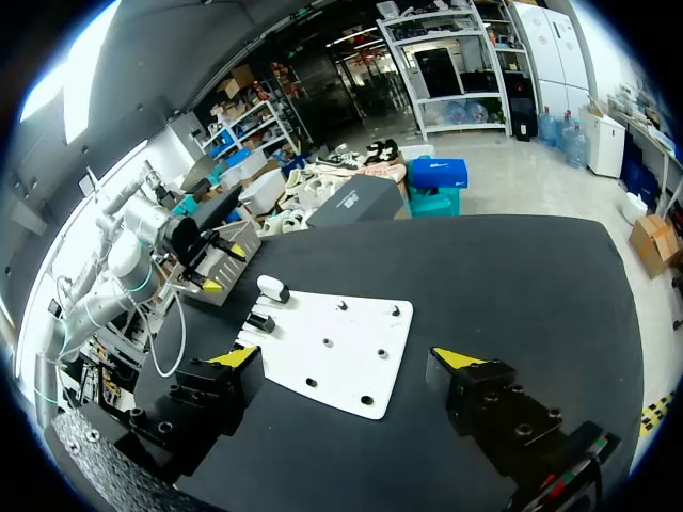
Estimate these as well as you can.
1. Find the distance between the spot at x=278, y=128 and the camera. Spell it out.
three hundred two centimetres
2. Which has the lower depth value, the spot at x=282, y=141 or the board at x=342, y=352?
the board at x=342, y=352
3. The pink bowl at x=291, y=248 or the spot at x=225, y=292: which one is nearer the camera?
pink bowl not visible
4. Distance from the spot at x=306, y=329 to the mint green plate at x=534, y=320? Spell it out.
mint green plate not visible
